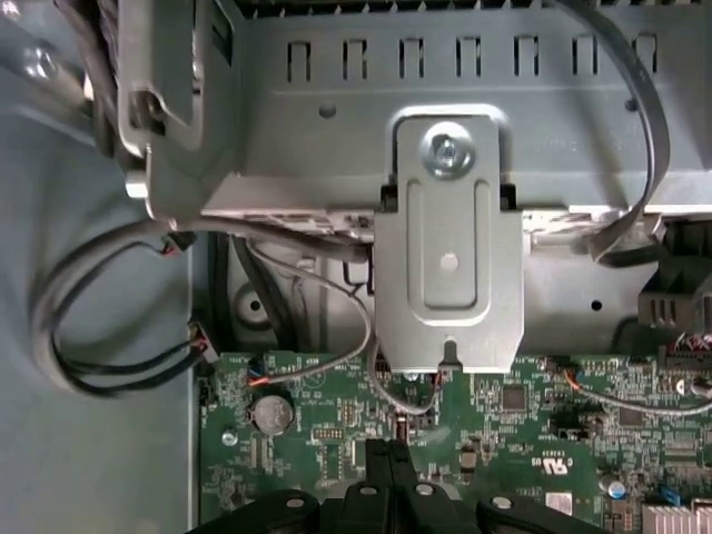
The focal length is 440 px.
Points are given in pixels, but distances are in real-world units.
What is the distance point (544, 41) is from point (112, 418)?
0.20m

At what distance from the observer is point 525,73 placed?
0.474 ft

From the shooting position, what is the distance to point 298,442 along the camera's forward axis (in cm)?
22.9

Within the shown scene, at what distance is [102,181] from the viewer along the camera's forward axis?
15.6cm

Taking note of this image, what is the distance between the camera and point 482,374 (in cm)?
22.5

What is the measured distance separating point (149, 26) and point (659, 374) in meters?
0.26

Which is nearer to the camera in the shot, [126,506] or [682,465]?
[126,506]

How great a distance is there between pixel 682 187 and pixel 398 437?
16.3cm

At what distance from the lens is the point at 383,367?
0.22 meters

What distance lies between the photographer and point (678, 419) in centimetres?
21.9

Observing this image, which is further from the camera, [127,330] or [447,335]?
[127,330]

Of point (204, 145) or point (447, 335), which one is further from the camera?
point (447, 335)

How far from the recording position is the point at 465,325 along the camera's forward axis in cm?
14.5

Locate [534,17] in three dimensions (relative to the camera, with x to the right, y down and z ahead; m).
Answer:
(0.060, -0.085, 0.145)

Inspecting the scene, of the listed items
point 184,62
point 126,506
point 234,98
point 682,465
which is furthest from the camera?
point 682,465

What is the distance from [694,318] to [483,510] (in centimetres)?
10.5

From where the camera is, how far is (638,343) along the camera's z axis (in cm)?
23.4

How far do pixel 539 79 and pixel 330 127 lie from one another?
2.78 inches

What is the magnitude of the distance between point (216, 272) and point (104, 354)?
9.5 centimetres

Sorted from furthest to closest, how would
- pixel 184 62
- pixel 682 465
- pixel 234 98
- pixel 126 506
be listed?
1. pixel 682 465
2. pixel 126 506
3. pixel 234 98
4. pixel 184 62

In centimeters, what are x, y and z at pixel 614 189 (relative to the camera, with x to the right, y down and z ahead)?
(8.5, -2.7, 14.4)

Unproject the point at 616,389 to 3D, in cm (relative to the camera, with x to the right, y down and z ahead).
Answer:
(13.3, 5.9, 22.1)

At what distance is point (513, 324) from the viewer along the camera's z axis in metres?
0.14
